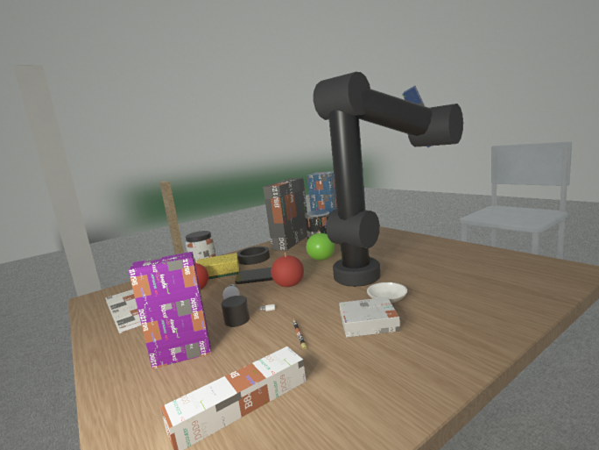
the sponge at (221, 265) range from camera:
914 millimetres
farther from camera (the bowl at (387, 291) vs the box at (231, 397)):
the bowl
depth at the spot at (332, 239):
790 millimetres
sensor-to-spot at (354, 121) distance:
707 millimetres
